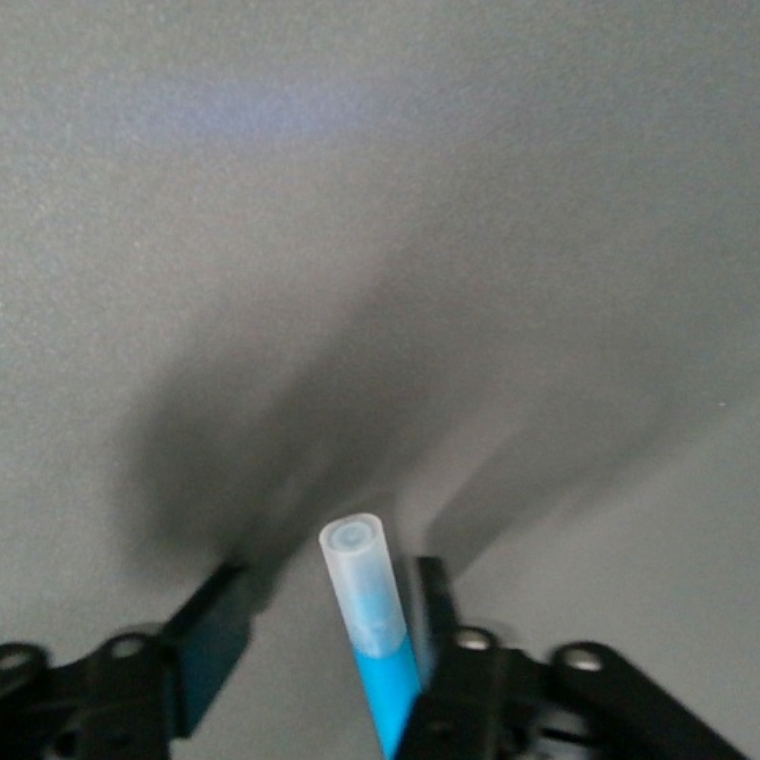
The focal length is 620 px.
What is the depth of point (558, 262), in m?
0.134
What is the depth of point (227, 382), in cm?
12.8
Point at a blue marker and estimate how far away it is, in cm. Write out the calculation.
Position in the image: (355, 547)
Endpoints: (351, 642), (406, 626)
Apparent span = √((406 − 351)² + (642 − 626)²) = 57 px
Actual span ≈ 1.4 cm
Distance from the camera = focal length × actual span ÷ apparent span = 620 × 1.4 ÷ 57 = 15.2 cm
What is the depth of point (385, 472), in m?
0.144
